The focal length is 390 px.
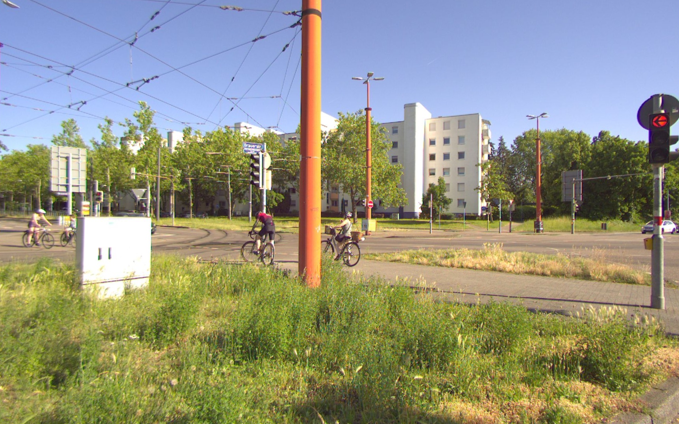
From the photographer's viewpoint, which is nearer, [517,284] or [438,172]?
[517,284]

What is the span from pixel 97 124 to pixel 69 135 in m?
7.14

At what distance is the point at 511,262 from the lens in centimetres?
1127

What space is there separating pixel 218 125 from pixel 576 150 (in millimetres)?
66539

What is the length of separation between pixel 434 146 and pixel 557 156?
25.5 metres

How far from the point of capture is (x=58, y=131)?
2121 inches

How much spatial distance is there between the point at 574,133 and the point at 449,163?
27020 mm

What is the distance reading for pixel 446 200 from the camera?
60.0m

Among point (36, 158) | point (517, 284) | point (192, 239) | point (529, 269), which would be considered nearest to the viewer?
point (517, 284)

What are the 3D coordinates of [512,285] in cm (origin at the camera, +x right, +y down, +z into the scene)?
(366, 150, 831)

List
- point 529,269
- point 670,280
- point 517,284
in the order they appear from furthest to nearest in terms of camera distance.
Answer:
point 529,269 > point 670,280 > point 517,284

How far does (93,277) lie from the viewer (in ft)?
21.3

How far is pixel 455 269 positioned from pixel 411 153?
62137 millimetres

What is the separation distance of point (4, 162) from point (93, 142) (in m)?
32.2

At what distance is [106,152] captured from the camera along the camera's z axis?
50.2m

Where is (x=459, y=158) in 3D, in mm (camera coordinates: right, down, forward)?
(21961, -9438, 71101)

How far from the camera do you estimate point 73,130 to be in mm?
55455

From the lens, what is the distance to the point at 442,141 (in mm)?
72664

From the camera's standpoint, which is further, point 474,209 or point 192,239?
point 474,209

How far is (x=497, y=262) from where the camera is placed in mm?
11239

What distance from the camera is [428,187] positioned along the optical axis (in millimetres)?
60733

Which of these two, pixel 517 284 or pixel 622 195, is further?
pixel 622 195

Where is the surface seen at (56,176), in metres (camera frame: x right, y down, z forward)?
(-21.21, -2.55, 28.62)
